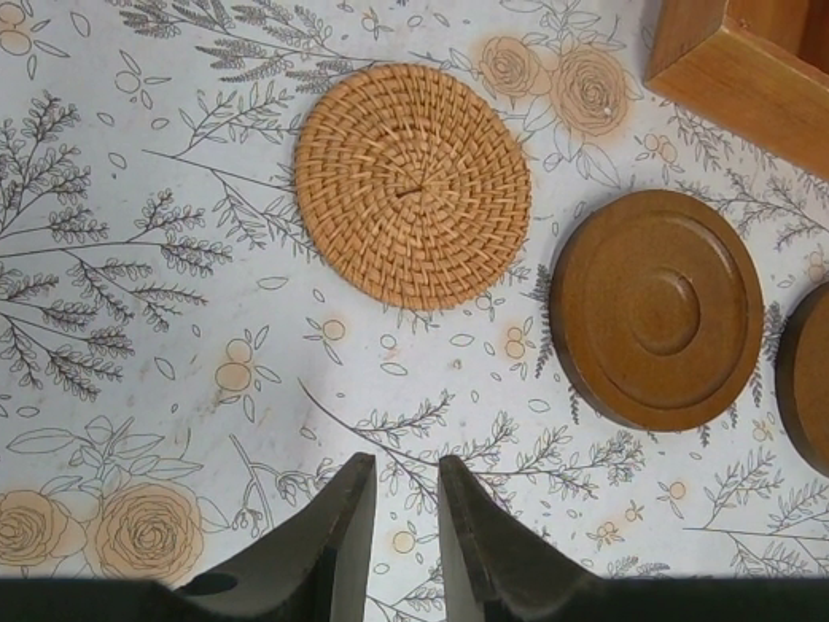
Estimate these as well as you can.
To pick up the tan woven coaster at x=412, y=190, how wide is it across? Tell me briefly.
I'd put it at 0.098 m.
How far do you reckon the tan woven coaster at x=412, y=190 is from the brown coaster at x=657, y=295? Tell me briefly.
Just about 0.122 m.
